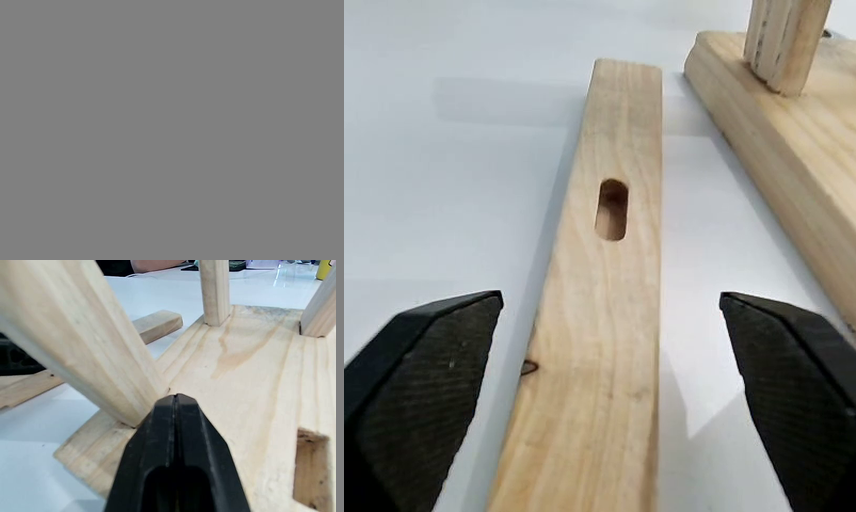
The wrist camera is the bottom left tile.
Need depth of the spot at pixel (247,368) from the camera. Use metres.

0.120 m

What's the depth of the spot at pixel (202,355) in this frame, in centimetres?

13.9 cm

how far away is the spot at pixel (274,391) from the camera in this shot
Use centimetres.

10.3 cm

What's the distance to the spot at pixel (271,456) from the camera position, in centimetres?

7.6 cm

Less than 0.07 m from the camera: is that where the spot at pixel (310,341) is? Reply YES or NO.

NO

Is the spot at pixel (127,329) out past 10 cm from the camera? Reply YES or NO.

NO

